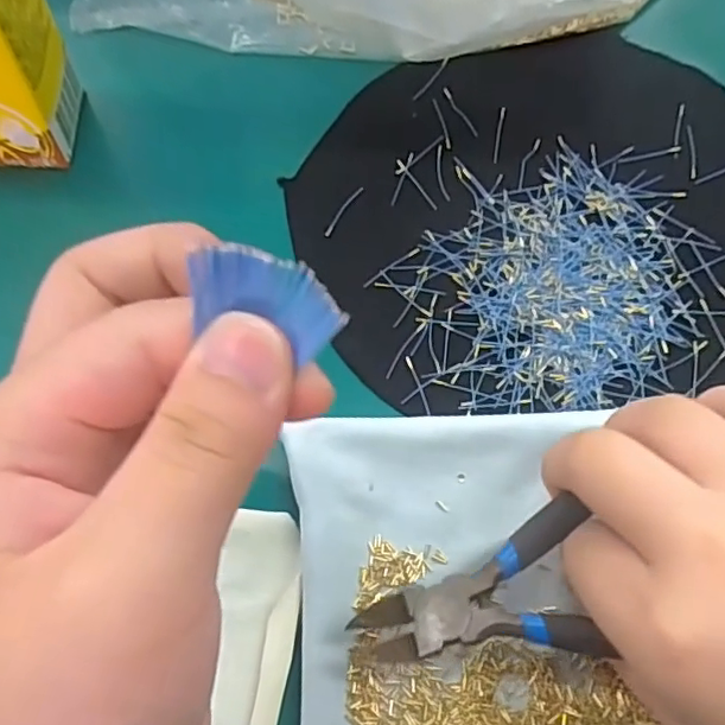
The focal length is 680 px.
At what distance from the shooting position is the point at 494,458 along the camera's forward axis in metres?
0.23

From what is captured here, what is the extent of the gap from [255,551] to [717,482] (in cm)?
12.9

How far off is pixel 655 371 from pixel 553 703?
119 mm

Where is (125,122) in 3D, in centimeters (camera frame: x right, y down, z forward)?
(-10.7, -10.5, 31.7)

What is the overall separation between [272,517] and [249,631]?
1.40 inches

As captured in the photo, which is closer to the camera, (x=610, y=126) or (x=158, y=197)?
(x=610, y=126)

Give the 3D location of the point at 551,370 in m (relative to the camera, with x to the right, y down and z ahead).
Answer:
(0.066, 0.004, 0.239)

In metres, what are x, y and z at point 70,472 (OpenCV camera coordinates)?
(-0.049, 0.019, 0.111)

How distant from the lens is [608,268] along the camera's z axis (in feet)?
0.84

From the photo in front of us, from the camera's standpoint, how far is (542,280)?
0.834 ft

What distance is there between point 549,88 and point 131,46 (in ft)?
0.59

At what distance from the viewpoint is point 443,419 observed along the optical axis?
9.12 inches

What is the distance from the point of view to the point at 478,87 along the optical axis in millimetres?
294

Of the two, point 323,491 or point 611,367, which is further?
point 611,367

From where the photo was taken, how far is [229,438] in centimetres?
10.6

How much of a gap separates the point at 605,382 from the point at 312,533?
0.12m

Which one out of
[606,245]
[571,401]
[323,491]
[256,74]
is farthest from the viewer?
[256,74]

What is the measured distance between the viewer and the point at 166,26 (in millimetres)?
300

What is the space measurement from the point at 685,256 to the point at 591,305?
1.75 inches

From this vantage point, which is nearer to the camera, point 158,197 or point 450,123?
point 450,123

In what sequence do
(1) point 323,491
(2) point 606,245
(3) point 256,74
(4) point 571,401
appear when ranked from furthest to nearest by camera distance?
(3) point 256,74 → (2) point 606,245 → (4) point 571,401 → (1) point 323,491

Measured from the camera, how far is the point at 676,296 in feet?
0.84

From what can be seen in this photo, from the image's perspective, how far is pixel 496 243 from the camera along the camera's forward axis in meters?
0.26
